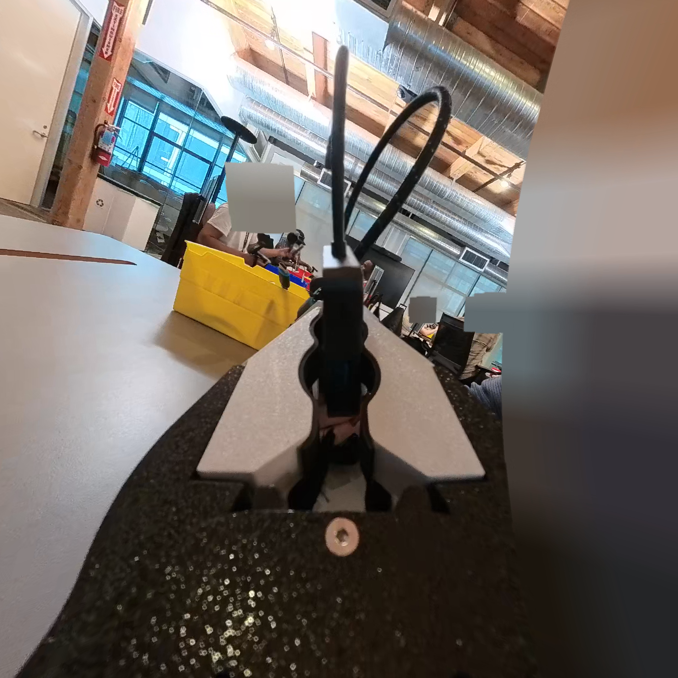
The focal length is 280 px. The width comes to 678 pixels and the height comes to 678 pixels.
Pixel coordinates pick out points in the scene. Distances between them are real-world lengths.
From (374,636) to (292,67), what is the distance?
231.54 inches

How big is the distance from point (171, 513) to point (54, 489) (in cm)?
12.8

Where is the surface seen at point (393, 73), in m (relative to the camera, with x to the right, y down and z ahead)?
(0.449, -2.186, 2.343)

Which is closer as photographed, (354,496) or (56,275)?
(354,496)

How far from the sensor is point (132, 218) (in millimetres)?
3747

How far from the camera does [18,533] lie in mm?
111

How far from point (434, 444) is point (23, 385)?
0.799 ft

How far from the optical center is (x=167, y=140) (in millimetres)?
4754

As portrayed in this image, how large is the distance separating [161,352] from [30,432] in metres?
0.15

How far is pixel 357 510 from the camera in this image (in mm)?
209

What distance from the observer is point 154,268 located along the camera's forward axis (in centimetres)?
61.6

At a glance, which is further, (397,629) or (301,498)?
(301,498)

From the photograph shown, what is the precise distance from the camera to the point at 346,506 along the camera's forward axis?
0.21m

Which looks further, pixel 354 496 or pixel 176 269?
pixel 176 269

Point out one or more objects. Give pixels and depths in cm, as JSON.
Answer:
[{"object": "switch", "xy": [340, 330], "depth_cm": 9.5}]

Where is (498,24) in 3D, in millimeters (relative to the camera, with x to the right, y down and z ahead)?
(1385, -2728, 2470)

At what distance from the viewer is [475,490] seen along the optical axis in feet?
0.20

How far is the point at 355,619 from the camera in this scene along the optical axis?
4.1cm
